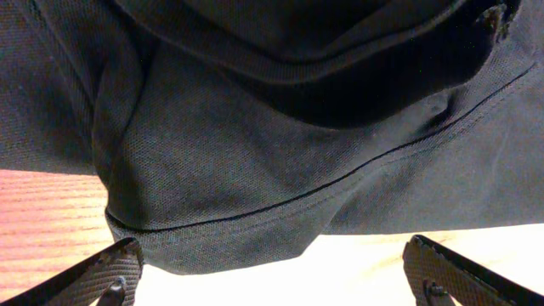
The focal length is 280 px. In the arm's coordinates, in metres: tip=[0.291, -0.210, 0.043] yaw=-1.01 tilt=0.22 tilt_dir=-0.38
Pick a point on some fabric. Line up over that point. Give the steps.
Fabric: at (263, 138)
Going straight down, the gripper lands at: (257, 200)
Gap right in the picture ≈ 0.005 m
Gap up in the picture ≈ 0.028 m
Picture right, in the arm's axes = (cos(yaw), sin(yaw)) = (cos(-1.01), sin(-1.01)) = (0.532, -0.847)
Picture up, in the arm's axes = (-sin(yaw), cos(yaw)) = (0.847, 0.532)
Move = gap right · picture right + gap up · picture up = 0.005 · (0.532, -0.847) + 0.028 · (0.847, 0.532) = (0.026, 0.011) m
Target = tip + move = (0.291, -0.210) + (0.026, 0.011) = (0.317, -0.199) m
Length of the move = √(0.026² + 0.011²) = 0.028 m
Lined up before moving (within 0.02 m)? 0.028 ≥ 0.02, so no
